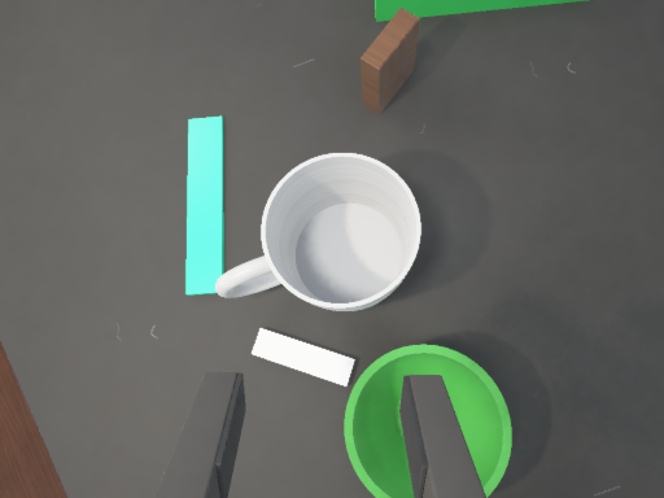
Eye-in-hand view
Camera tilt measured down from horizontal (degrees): 77
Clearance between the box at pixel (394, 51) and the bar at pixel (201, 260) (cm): 10.4
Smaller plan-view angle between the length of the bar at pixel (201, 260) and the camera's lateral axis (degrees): 87
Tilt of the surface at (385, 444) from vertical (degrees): 42
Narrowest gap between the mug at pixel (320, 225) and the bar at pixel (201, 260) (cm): 2.5
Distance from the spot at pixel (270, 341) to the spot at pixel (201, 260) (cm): 7.5
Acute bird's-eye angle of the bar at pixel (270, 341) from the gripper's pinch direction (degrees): 17
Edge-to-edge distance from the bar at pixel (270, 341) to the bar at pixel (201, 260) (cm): 3.7
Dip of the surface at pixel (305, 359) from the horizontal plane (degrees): 0
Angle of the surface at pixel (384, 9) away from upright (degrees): 0
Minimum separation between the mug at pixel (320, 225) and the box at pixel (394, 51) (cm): 6.3
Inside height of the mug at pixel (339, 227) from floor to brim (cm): 7.1
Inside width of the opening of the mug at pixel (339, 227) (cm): 8.0
